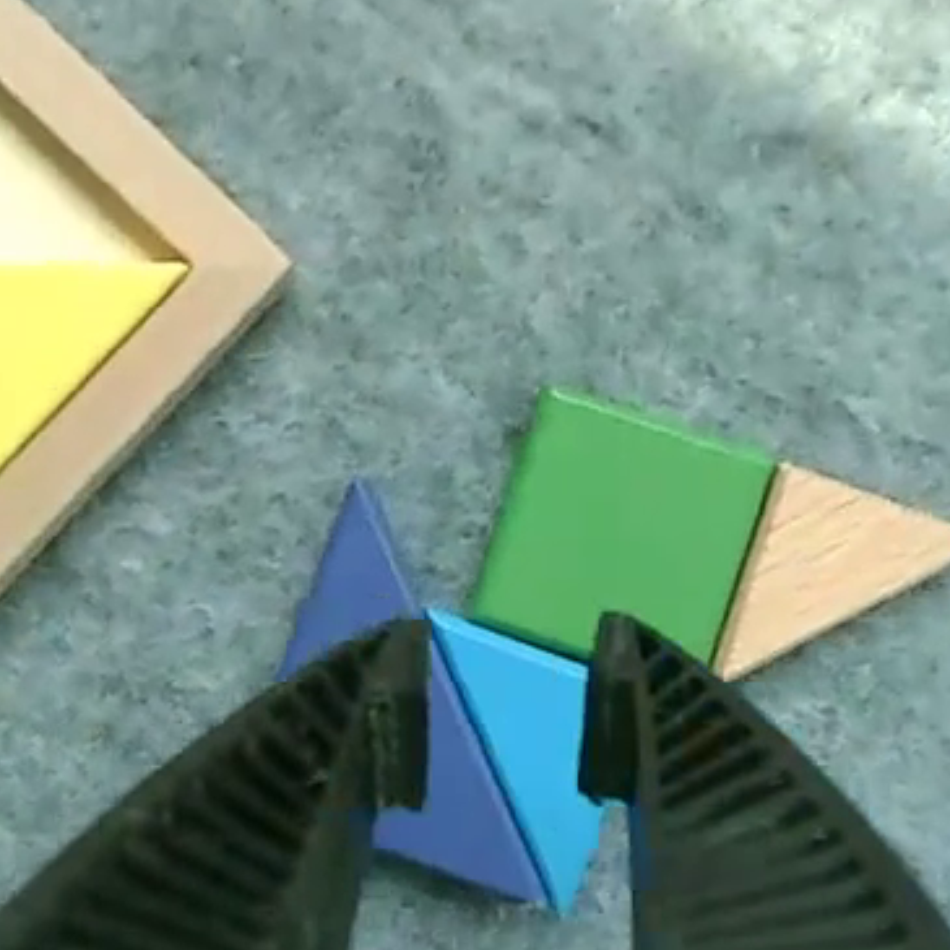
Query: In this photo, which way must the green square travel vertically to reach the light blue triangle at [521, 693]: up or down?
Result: down
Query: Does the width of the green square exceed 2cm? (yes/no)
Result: yes
